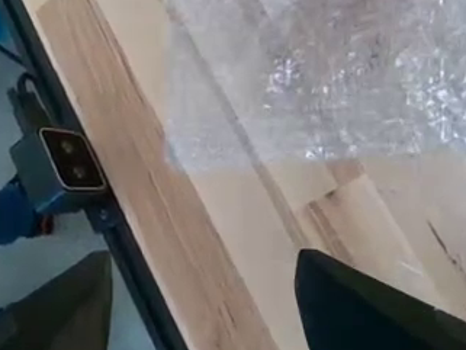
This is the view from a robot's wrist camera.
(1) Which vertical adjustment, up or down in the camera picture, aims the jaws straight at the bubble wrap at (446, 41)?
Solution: up
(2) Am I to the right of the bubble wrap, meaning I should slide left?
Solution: no
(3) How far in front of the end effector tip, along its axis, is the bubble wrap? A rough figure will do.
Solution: around 15 centimeters
